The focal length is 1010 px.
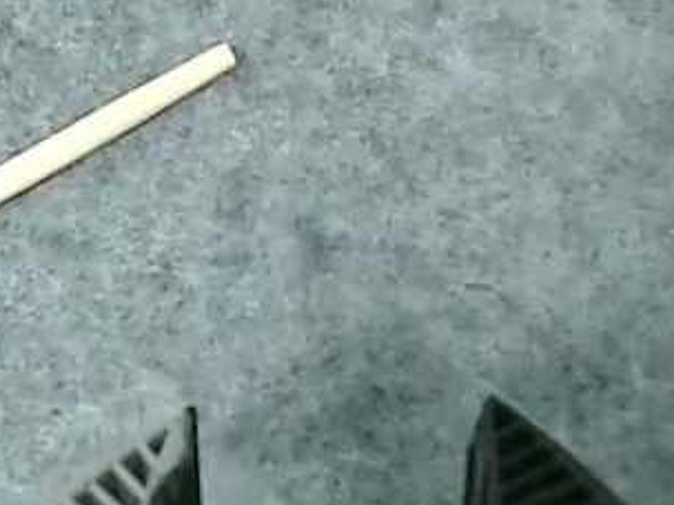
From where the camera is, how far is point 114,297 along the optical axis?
0.534 feet

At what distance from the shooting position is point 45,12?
6.73 inches

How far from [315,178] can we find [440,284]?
2.7 cm

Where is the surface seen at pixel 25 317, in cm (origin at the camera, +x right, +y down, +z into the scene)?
(-5.1, 1.1, 16.3)

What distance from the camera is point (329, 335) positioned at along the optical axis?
0.529ft

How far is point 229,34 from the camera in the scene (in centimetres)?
17.0

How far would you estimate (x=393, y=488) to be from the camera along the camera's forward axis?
0.16 m

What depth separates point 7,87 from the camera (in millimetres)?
169

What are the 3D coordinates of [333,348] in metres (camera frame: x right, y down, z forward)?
(-0.001, 0.015, 0.161)

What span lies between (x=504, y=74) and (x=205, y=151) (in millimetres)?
51

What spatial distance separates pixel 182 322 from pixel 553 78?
0.07 m

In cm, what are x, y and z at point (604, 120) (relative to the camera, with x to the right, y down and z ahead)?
(4.3, -2.1, 16.5)

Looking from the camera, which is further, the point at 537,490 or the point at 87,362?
the point at 87,362

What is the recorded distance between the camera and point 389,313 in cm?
16.2

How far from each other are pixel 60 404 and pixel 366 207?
0.06 metres

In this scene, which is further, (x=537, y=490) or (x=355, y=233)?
(x=355, y=233)

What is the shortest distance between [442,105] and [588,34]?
2.6 cm

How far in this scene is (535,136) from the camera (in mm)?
165

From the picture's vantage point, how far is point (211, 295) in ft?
0.53

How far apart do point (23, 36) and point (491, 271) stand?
0.289 feet

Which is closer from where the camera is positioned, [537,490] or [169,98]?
[537,490]
